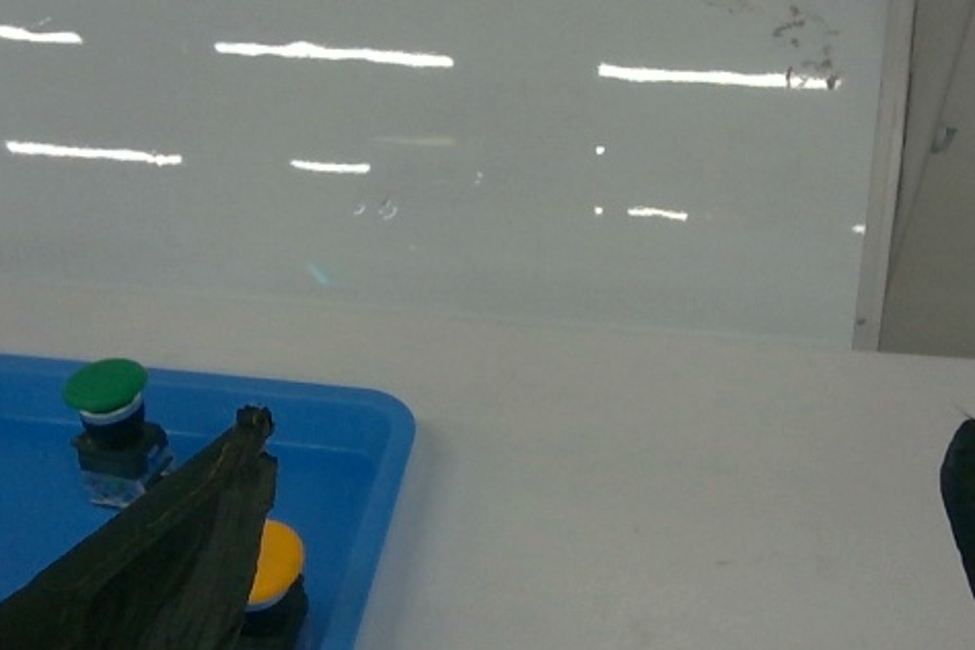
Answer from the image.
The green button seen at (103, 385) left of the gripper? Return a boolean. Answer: True
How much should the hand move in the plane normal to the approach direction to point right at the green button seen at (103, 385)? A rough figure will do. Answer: Left by 22 centimetres, then down by 18 centimetres
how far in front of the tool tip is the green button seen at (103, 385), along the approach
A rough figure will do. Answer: 24 centimetres
